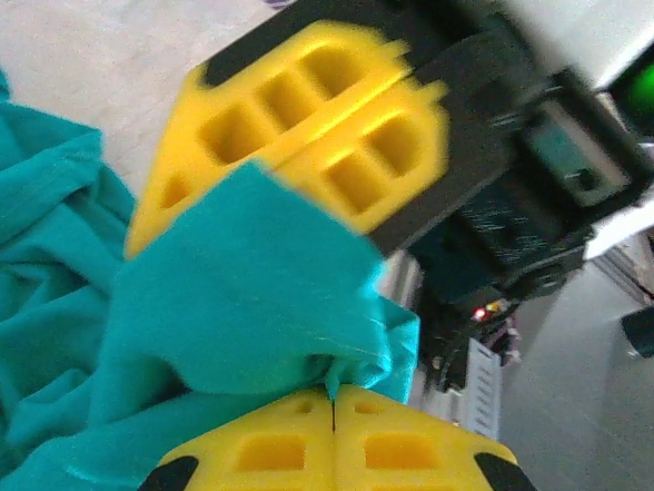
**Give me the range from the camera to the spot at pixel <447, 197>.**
7.9 cm

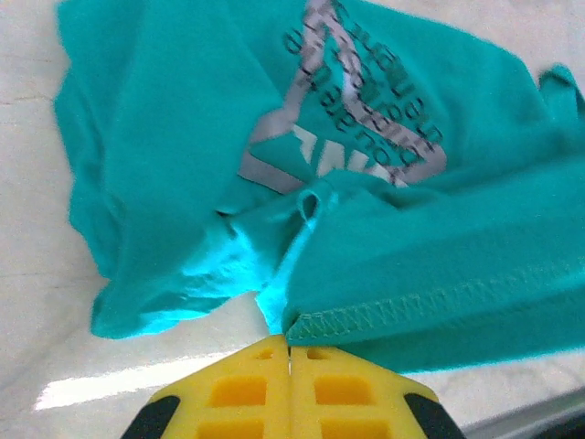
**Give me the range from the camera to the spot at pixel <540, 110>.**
26.1 cm

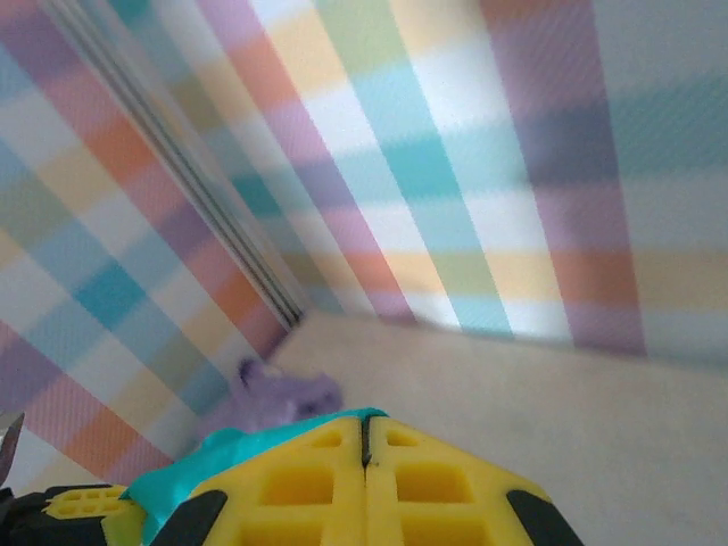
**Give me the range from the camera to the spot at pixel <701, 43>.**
33.8 cm

